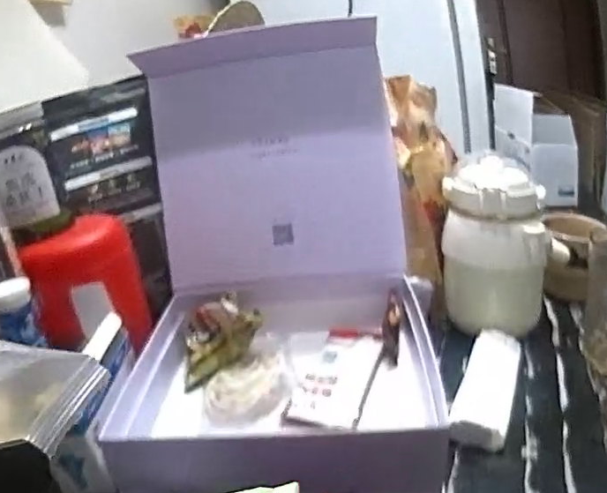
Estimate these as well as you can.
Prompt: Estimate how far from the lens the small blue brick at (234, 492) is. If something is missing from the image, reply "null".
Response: null

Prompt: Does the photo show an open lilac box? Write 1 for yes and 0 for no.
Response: 1

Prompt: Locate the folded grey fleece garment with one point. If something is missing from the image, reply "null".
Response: null

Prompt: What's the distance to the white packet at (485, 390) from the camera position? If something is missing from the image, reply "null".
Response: 38.2 centimeters

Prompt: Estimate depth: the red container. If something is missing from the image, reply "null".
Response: 40.5 centimeters

